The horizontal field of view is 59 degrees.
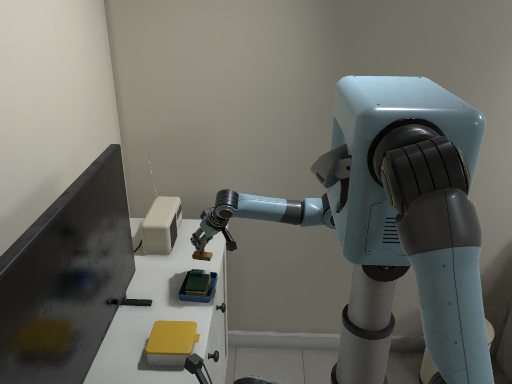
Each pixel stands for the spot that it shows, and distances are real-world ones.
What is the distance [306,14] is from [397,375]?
166.9cm

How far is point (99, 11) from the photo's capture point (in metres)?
1.587

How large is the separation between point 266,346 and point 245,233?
658 mm

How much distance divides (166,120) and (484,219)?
55.78 inches

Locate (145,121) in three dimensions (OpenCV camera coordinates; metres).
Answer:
(-0.444, -0.284, 1.813)

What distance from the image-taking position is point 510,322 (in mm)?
2116

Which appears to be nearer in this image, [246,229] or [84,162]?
[84,162]

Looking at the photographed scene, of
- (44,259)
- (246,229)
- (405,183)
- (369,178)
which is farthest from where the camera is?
(246,229)

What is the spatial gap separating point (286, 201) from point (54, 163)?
667mm

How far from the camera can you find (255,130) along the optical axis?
71.46 inches

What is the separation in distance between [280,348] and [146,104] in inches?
53.67

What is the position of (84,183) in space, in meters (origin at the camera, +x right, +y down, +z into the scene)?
(-0.384, -0.019, 1.010)

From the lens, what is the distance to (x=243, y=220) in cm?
199.2

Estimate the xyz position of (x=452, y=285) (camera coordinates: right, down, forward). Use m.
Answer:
(0.268, 0.127, 0.614)

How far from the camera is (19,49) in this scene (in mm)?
1085

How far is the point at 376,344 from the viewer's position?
1026mm

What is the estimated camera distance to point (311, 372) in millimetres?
2150

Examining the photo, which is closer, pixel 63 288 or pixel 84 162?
pixel 63 288

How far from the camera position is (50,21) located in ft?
4.051

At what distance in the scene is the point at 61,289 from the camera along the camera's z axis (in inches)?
35.62

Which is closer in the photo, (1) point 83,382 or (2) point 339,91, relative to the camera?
(2) point 339,91

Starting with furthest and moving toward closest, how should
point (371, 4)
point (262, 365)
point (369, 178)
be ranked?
point (262, 365)
point (371, 4)
point (369, 178)

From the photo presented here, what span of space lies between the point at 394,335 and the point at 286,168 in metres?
1.049
